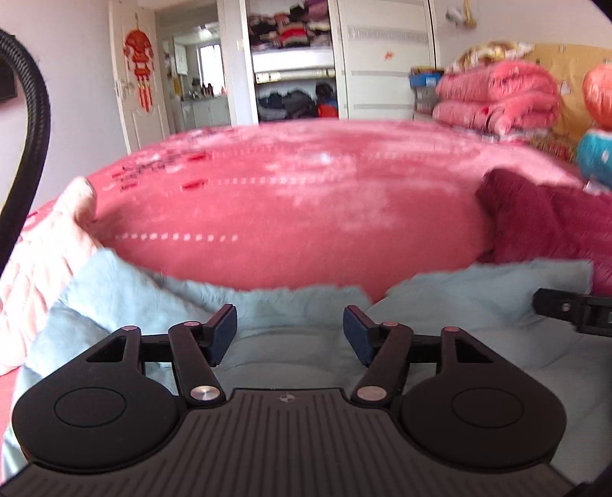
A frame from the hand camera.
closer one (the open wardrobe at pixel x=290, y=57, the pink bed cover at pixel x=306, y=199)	the pink bed cover
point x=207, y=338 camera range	98 mm
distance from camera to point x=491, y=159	556 mm
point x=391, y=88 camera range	1939 mm
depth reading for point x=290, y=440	46 mm
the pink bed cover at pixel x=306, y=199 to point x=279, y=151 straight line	307 mm
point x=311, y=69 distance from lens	1972 mm
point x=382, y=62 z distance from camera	1833 mm
